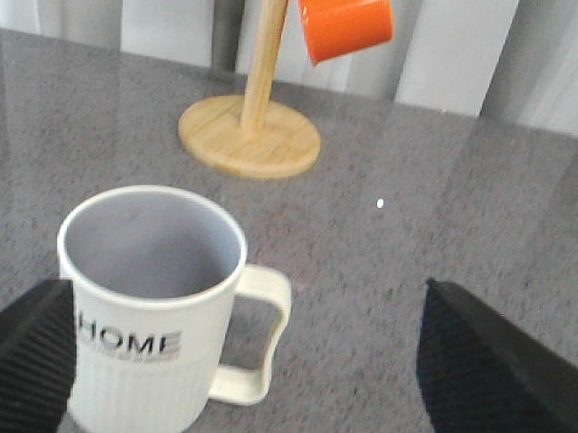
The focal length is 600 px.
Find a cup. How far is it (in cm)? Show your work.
Position in the image: (152, 254)
Opposite edges: (168, 187), (184, 429)
Size in pixels = sqrt((184 - 168)^2 + (429 - 187)^2) = 243 px
True size ≈ 11.9 cm
Distance = focal length * true size / size in pixels = 600 * 11.9 / 243 = 29.4 cm
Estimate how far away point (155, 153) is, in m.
0.507
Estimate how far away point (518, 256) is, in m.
0.469
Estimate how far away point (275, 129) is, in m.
0.551
